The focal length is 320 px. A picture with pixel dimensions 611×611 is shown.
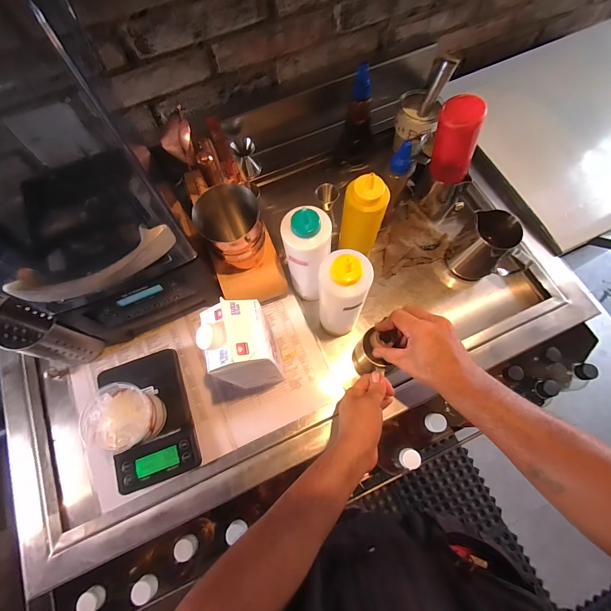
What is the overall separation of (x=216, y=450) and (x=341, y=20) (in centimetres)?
77.6

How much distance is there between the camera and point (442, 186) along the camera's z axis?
620mm

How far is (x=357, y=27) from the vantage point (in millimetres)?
606

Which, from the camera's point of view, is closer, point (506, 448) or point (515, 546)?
point (506, 448)

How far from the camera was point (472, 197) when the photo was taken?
641mm

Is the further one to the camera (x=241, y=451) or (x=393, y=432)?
(x=393, y=432)

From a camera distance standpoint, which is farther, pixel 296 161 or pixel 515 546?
pixel 515 546

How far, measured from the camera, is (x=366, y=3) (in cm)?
57.7

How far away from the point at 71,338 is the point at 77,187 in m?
0.228

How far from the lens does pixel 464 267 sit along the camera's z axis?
2.009 feet

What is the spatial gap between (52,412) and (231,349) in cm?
42.1

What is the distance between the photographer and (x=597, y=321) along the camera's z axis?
1444 millimetres

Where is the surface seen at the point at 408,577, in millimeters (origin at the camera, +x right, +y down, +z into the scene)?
(99, 260, 308)

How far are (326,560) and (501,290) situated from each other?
1.745 ft

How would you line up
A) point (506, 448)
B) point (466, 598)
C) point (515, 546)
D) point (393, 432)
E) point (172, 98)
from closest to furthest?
point (466, 598)
point (506, 448)
point (172, 98)
point (393, 432)
point (515, 546)

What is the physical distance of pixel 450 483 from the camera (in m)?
1.255

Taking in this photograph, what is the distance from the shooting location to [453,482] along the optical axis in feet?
4.110

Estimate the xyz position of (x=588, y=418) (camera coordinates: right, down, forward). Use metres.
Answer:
(1.194, 0.477, 1.362)

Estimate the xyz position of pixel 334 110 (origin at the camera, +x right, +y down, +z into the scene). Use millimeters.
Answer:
(70, -465, 768)

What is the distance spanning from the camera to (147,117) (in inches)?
23.20

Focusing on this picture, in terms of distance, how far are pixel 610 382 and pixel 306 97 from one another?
1624 mm

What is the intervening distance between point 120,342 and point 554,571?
63.48 inches

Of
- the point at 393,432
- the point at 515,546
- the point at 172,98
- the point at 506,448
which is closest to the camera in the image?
the point at 506,448
